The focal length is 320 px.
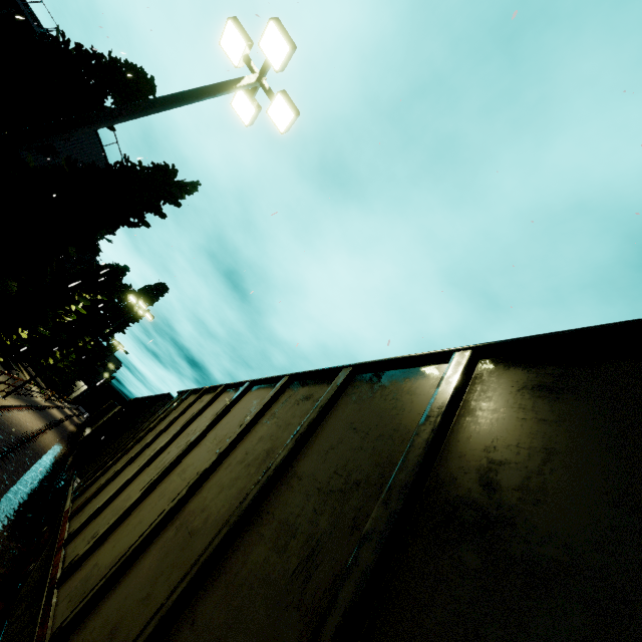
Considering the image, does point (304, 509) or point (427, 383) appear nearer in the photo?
point (304, 509)

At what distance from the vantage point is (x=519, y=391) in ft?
5.30

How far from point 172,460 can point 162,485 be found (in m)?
0.30

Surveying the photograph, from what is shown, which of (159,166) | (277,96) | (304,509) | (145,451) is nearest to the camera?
(304,509)

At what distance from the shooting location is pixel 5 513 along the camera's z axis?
26.2ft

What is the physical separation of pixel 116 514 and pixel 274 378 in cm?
248

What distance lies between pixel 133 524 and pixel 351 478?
9.28 ft

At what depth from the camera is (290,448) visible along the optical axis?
2.41 metres

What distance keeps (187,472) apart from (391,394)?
2626 mm

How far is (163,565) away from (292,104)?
8810mm

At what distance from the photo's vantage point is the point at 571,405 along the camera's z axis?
138 centimetres

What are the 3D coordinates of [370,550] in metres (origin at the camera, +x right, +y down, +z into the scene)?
(0.20, 0.94, 1.32)

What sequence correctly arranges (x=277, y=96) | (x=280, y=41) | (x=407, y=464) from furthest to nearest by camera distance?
(x=277, y=96) > (x=280, y=41) > (x=407, y=464)

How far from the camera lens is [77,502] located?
5746 millimetres

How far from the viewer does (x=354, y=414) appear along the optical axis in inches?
94.3

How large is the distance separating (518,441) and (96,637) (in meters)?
2.93

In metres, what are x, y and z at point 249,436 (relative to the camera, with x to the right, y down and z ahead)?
(-0.74, 1.19, 3.30)

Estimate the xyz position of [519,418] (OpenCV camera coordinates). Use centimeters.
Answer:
(92, 45, 149)

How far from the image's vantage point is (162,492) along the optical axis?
11.7 feet

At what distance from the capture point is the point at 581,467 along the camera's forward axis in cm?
116

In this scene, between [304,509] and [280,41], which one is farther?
[280,41]

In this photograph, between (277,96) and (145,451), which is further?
(277,96)

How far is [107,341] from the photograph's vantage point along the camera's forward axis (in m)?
48.3
